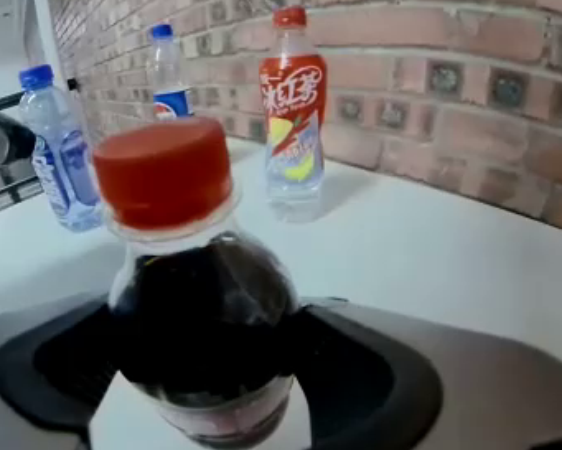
**Question:** Looking at this photo, is pixel 140,187 farther from the camera than pixel 103,43?
**Answer:** No.

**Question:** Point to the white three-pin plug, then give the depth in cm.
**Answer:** Not in this picture.

**Question:** I'd like the distance from the camera to pixel 305,168.
**Answer:** 25.3 centimeters.

